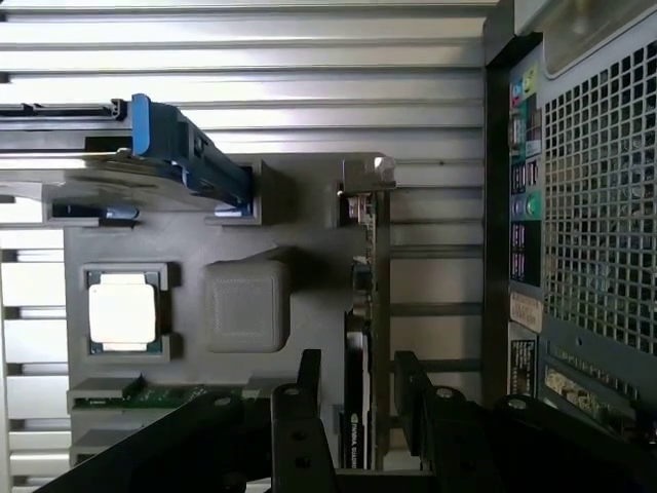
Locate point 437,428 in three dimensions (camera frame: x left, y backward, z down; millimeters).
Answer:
(-24, -88, 39)

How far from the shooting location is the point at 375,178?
146 millimetres

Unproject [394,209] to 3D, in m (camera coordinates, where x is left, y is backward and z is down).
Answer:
(-0.045, -0.274, -0.029)

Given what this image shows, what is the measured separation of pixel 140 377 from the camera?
0.884 feet

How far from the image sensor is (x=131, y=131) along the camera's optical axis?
0.116 m

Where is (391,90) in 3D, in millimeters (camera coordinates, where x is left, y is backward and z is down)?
(-43, -271, -108)

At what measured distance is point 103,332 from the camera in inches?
10.03

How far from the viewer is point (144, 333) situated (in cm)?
25.6

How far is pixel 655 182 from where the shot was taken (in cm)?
13.9

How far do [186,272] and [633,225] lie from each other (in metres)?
0.242

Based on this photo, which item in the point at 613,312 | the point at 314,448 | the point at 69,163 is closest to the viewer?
the point at 314,448

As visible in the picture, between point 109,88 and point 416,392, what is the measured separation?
0.279m

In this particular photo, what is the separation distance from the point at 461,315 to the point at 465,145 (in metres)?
0.116

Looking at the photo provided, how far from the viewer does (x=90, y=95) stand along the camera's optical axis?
0.273m

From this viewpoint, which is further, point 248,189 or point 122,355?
point 122,355

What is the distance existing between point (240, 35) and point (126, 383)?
24.2 cm

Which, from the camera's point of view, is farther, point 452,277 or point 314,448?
point 452,277

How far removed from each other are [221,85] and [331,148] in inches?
3.37

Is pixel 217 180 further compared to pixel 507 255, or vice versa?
pixel 507 255

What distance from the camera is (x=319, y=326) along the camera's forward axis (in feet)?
0.889

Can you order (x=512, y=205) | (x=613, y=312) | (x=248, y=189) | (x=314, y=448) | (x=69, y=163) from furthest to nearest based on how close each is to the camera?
(x=512, y=205) → (x=248, y=189) → (x=613, y=312) → (x=69, y=163) → (x=314, y=448)

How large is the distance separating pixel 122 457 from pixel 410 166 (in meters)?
0.238

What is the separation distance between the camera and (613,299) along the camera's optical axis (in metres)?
0.162
